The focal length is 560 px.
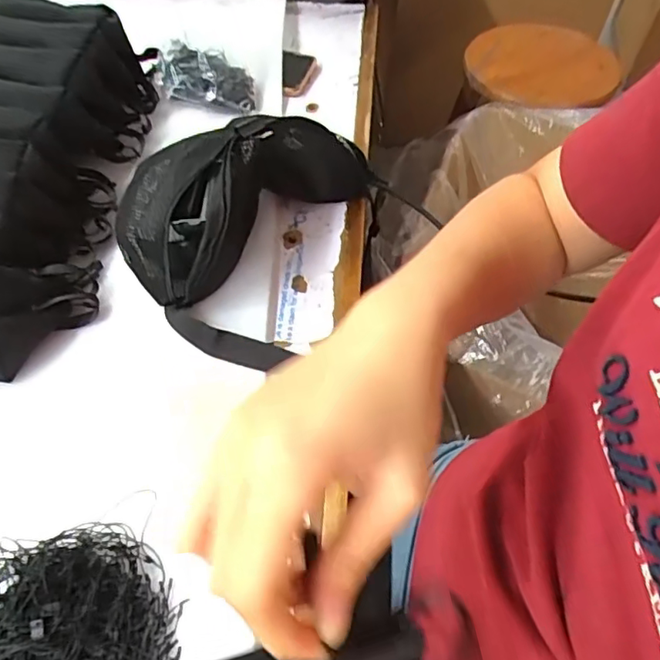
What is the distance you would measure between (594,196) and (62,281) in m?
0.405

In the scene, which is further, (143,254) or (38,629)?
(143,254)

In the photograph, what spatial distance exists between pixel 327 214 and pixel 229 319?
163mm

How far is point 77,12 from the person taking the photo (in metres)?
0.594

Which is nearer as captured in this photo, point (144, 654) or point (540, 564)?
point (540, 564)

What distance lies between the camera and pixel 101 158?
0.574 m

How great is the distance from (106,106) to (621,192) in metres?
0.516

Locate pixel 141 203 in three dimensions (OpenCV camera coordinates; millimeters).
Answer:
(-173, -115, 520)

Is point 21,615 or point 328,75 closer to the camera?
point 21,615

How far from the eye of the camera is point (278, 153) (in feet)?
1.796

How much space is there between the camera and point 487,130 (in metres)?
0.955

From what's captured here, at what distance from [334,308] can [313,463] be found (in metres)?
0.339

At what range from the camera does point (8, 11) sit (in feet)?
1.931

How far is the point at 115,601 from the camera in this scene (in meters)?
0.338

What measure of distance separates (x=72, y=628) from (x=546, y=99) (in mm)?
1041

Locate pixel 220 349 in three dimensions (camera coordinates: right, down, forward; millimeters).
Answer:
(-89, 17, 457)

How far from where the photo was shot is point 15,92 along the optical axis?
51.3 cm

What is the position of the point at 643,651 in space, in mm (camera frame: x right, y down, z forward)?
(129, 133, 222)

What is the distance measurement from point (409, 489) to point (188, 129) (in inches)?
22.56

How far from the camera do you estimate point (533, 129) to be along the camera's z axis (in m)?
0.957

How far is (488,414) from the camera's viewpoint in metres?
0.658

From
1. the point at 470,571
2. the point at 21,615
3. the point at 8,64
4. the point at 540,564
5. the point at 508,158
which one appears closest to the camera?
the point at 540,564

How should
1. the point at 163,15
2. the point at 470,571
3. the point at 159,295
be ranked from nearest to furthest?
the point at 470,571 < the point at 159,295 < the point at 163,15
